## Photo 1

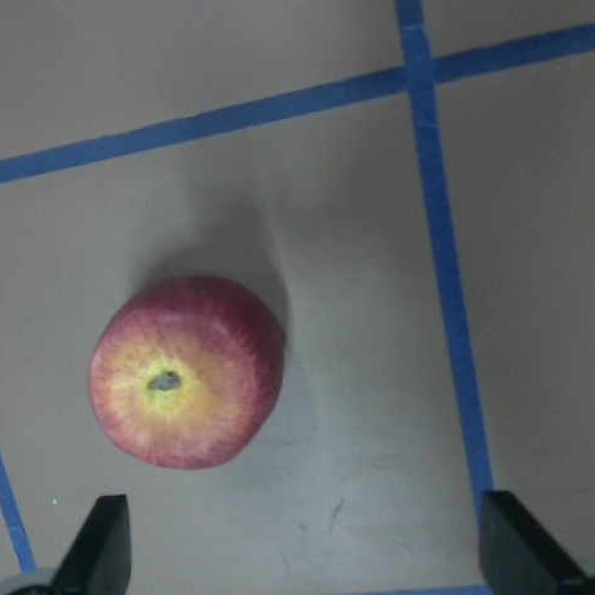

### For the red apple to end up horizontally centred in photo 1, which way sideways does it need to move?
right

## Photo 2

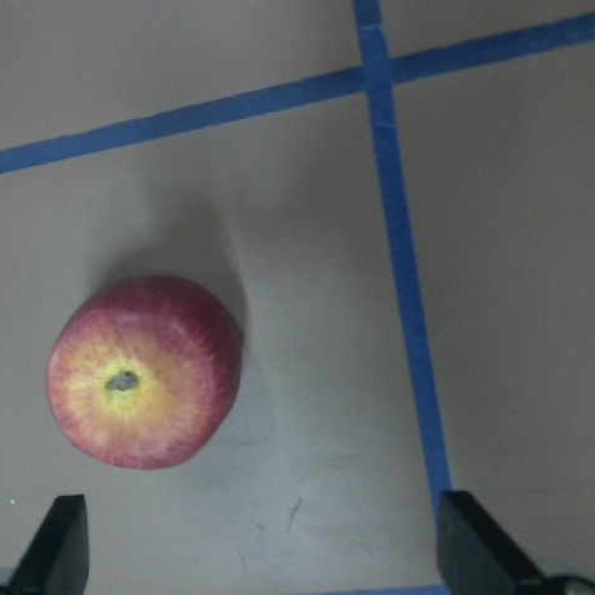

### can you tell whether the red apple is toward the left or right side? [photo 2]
left

